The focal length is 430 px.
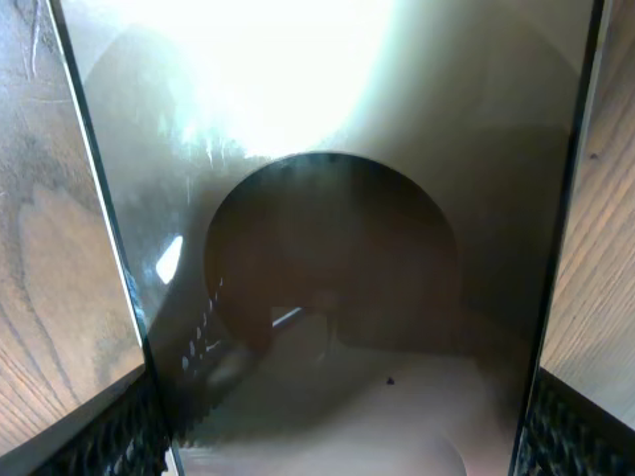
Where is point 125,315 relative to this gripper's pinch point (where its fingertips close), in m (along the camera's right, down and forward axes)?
(-0.110, 0.008, 0.146)

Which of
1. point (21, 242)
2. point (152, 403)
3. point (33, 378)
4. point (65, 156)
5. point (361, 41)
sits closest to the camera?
point (361, 41)

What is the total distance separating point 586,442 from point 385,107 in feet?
0.22

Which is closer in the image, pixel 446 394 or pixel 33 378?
pixel 446 394

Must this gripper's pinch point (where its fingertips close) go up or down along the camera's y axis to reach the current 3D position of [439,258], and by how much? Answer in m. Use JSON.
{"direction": "up", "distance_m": 0.030}

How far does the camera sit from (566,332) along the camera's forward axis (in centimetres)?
31.4

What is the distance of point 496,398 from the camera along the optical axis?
8.7cm

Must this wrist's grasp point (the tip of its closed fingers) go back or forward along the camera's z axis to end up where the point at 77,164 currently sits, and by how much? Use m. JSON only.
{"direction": "forward", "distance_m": 0.084}

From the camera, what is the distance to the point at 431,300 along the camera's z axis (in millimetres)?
82

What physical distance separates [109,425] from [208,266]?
33 mm

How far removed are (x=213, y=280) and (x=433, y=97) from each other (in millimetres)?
53

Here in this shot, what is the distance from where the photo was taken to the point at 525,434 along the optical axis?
0.09 meters

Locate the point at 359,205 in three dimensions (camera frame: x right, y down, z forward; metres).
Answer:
(0.008, -0.006, 0.078)

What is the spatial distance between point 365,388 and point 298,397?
0.047 feet

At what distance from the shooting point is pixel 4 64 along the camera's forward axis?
0.497ft

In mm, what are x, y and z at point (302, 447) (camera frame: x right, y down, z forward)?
(-3, 45, 93)

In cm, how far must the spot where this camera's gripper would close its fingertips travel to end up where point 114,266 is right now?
16.2

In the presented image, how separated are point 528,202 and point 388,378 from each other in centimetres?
4.4

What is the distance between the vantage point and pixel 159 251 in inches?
3.32

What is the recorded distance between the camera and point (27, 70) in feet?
0.50

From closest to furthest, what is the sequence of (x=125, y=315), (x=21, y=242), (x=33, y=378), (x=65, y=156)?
(x=65, y=156) → (x=21, y=242) → (x=125, y=315) → (x=33, y=378)

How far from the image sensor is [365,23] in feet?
0.23

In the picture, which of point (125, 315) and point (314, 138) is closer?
point (314, 138)

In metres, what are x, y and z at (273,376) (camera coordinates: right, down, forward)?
(-0.009, 0.028, 0.089)

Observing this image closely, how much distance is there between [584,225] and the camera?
0.24m

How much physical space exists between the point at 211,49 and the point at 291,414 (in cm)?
7.2
